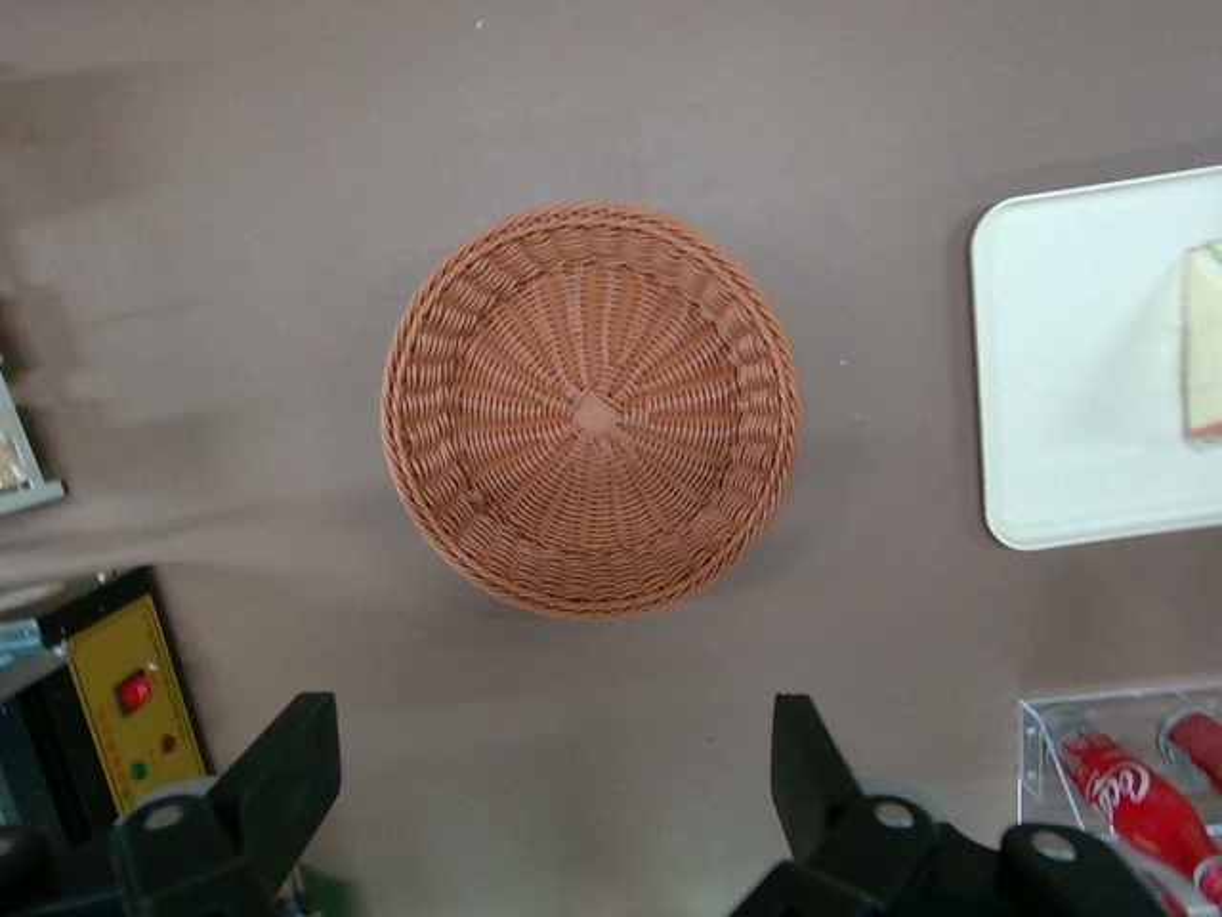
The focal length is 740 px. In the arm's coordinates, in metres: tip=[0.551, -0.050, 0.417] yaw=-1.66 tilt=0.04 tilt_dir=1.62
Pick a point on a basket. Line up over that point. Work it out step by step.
Basket: pixel (592, 381)
Where the gripper would land: (618, 445)
Error right in the picture ≈ -0.018 m
Error up in the picture ≈ 0.050 m
Picture right, in the arm's axes = (cos(yaw), sin(yaw)) = (cos(-1.66), sin(-1.66)) = (-0.089, -0.996)
Picture up, in the arm's axes = (-sin(yaw), cos(yaw)) = (0.996, -0.089)
Move = error right × picture right + error up × picture up = -0.018 × (-0.089, -0.996) + 0.050 × (0.996, -0.089) = (0.051, 0.013) m
New position = tip + move = (0.551, -0.050) + (0.051, 0.013) = (0.602, -0.037) m
Distance to move = √(0.051² + 0.013²) = 0.053 m
Already lined up (within 0.02 m)? 0.053 ≥ 0.02, so no
